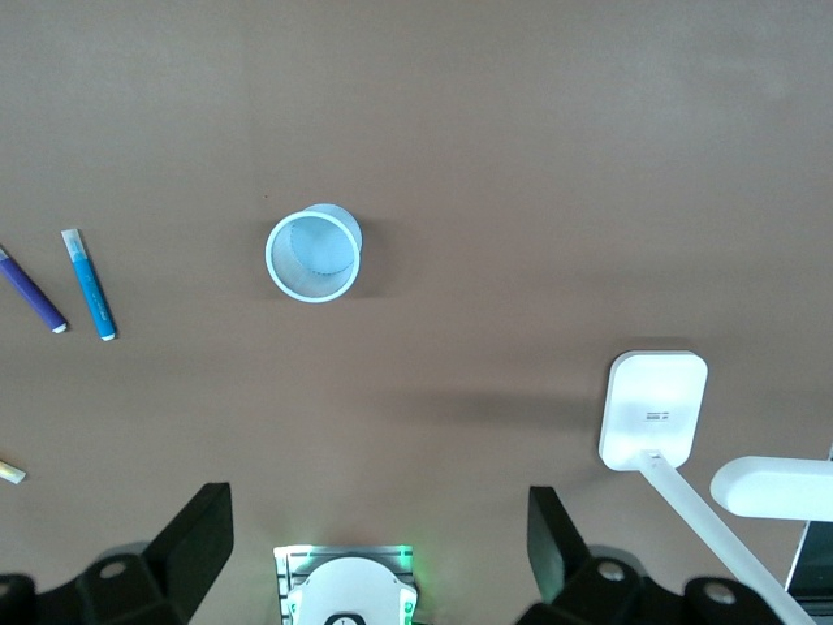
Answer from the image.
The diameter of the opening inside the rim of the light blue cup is 3.2 inches.
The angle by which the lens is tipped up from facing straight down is 18°.
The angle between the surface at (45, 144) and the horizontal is 0°.
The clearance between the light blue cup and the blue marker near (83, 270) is 9.0 inches.
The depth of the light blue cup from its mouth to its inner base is 3.6 inches.
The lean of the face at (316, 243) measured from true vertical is 89°.
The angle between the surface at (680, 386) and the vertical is 88°.
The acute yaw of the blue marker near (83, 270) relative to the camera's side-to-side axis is 79°.
